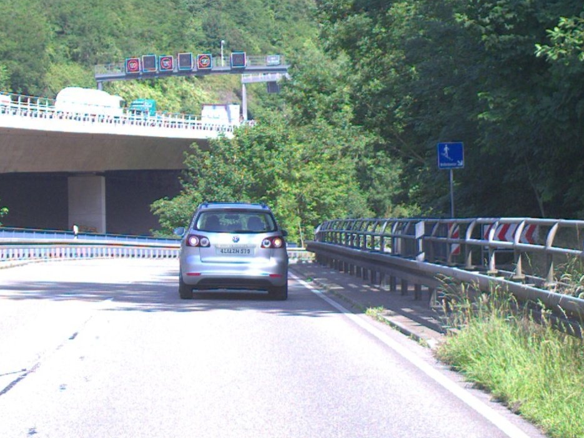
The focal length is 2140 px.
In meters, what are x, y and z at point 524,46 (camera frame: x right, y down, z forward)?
(3.83, -2.82, 35.42)

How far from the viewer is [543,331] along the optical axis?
1755 centimetres

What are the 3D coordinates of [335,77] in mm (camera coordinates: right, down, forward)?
(1521, -4983, 75713)

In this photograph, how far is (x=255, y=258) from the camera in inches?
1298

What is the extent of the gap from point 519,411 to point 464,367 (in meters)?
3.92

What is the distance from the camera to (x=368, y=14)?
256 feet

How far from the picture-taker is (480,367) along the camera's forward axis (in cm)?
1877

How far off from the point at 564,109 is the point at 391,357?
49.6 feet

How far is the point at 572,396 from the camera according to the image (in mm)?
15025

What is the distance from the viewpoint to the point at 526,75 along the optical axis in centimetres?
3581

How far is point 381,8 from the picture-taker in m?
78.2

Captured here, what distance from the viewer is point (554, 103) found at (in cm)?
3633

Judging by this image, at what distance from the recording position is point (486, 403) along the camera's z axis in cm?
1640

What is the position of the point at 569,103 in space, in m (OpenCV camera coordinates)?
(4.58, -1.90, 35.46)

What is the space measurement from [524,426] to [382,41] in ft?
200

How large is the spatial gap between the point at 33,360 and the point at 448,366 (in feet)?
13.0
